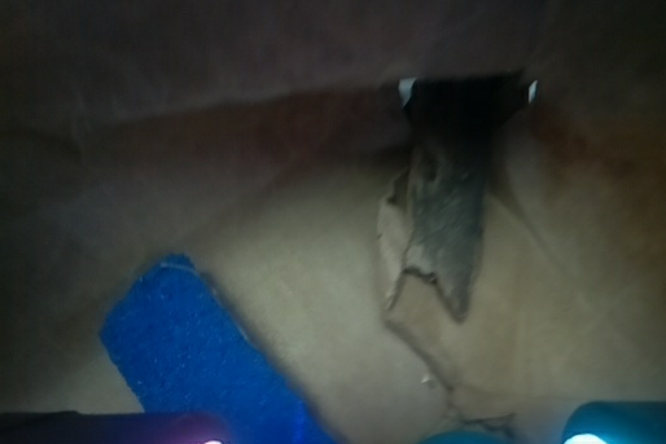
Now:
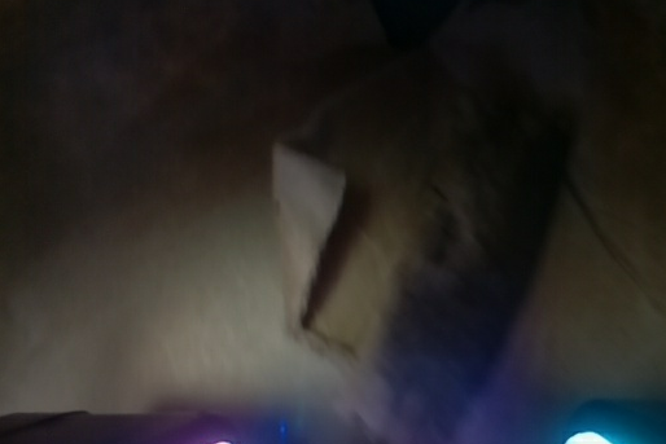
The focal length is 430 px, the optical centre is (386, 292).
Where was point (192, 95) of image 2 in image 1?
[306, 169]
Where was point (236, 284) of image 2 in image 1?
[332, 287]
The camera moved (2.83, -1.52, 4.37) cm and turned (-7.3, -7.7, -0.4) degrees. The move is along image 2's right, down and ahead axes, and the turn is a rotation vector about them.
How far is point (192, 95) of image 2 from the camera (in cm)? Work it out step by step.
In image 1: (306, 169)
Lens distortion: too large to triangulate
Estimated depth ≈ 7.4 cm
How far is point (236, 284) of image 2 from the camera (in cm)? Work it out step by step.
In image 1: (332, 287)
Lens distortion: small
With the camera's turn undone = (332, 287) rotated by (7.3, 7.7, 0.4) degrees = (390, 232)
Shift in x = 390 - 236 = 154 px
Pixels from centre = 390 - 386 = 4 px
Depth = (focal length * move right - pixels from centre * move ahead) / shift = (430 * 2.83 - 4 * 4.37) / 154 = (1216.9 - 17.48) / 154 = 1199.42 / 154 = 7.8 cm
